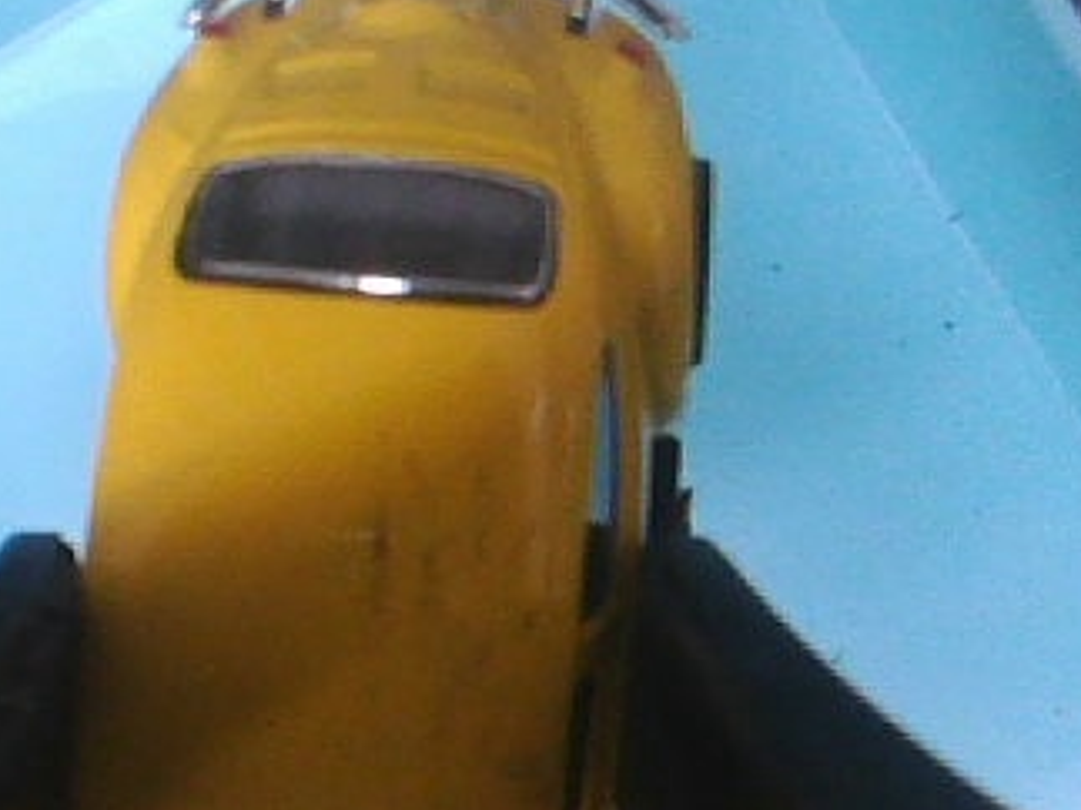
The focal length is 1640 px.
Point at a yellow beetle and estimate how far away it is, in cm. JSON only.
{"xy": [409, 219], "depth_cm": 10.6}
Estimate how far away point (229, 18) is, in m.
0.126
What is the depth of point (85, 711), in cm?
10.0
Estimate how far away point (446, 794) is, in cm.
9.8
